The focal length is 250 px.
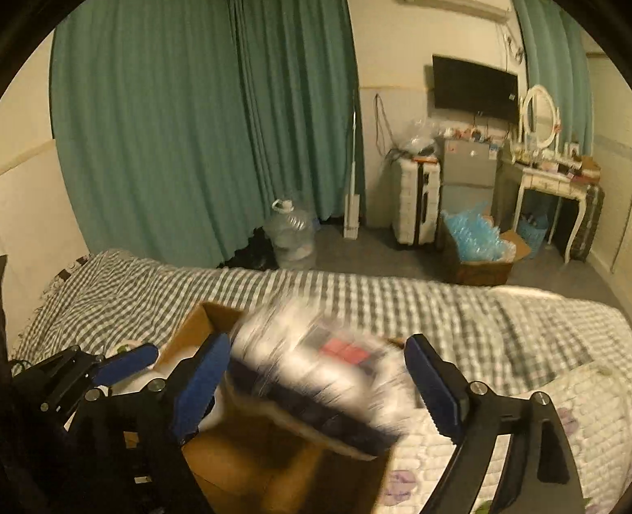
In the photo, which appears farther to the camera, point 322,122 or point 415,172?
point 322,122

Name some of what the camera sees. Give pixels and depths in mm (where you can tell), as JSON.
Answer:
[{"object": "water jug", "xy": [290, 236]}, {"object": "floral quilt", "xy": [584, 420]}, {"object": "dressing table", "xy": [551, 183]}, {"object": "grey checked blanket", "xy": [318, 285], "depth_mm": 407}, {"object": "suitcase", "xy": [416, 204], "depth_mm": 1480}, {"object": "flower-printed white packet", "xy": [318, 375]}]

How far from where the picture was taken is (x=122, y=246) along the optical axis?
84.8 centimetres

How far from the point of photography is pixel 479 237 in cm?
112.4

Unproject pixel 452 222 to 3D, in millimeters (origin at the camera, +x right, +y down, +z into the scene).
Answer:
(757, -197, 1248)

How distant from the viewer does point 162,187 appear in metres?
1.057

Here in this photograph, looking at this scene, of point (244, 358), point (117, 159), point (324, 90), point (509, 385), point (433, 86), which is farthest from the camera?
point (324, 90)

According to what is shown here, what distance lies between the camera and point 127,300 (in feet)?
1.424

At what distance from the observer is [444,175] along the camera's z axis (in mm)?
1342

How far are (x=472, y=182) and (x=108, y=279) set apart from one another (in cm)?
181.6

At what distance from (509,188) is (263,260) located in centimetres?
184.5

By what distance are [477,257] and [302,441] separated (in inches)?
49.72

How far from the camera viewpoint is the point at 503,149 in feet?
4.488

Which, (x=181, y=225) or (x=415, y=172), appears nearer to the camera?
(x=181, y=225)

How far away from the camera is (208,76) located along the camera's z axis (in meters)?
1.205

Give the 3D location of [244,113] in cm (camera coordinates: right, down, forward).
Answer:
(-56.1, -113.4, 170.4)

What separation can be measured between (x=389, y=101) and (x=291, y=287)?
169.5cm

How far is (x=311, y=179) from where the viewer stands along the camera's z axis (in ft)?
6.608
